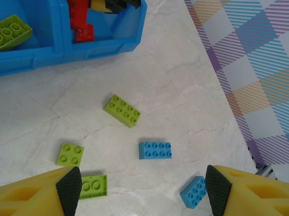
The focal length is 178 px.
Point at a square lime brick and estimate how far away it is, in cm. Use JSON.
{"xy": [70, 154], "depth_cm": 25.8}
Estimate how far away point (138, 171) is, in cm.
32.4
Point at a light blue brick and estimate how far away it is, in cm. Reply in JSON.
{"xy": [155, 150], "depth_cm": 33.6}
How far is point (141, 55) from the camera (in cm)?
41.9
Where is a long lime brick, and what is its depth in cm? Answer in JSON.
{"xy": [122, 110], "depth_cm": 32.2}
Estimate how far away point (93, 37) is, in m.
0.335
